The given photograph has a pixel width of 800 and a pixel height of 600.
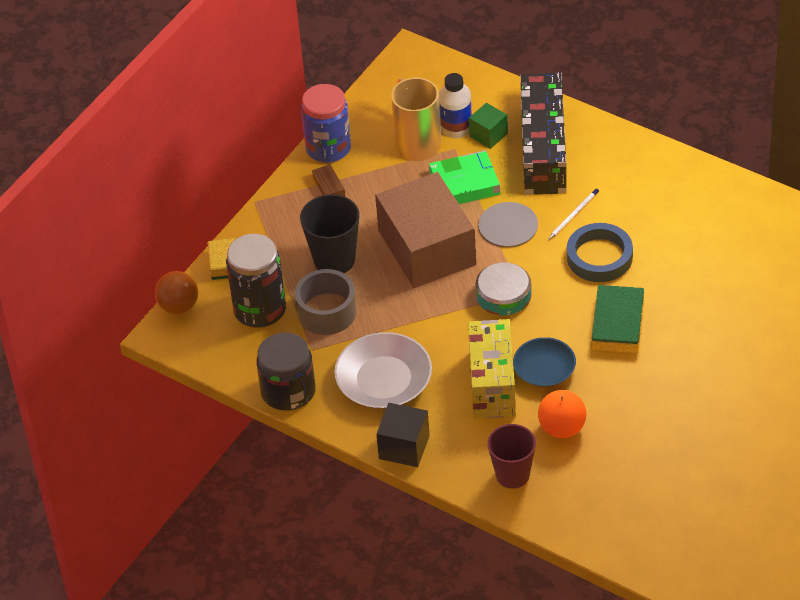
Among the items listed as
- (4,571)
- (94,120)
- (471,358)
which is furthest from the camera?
(4,571)

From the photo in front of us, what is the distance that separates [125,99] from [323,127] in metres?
0.323

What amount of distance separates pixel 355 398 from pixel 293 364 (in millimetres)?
115

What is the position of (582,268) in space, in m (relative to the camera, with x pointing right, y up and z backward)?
(0.280, 0.048, -4.280)

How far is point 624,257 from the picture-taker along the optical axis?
4290 mm

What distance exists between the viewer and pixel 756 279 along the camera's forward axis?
4.278 m

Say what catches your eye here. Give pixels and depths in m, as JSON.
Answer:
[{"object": "jar", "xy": [255, 280], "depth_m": 4.179}]

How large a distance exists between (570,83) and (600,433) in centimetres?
189.1

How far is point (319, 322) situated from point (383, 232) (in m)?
0.211

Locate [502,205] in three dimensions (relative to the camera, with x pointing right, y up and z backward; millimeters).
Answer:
(162, 149, -4400)

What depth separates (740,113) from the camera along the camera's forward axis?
578.9 cm

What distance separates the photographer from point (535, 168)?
14.344 ft

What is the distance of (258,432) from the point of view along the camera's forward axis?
530.8 centimetres

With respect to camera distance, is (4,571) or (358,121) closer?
(358,121)

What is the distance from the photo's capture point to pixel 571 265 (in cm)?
430.2

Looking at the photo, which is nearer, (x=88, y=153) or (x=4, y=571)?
(x=88, y=153)

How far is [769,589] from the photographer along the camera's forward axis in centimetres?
390.3

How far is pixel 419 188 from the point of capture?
4323 millimetres
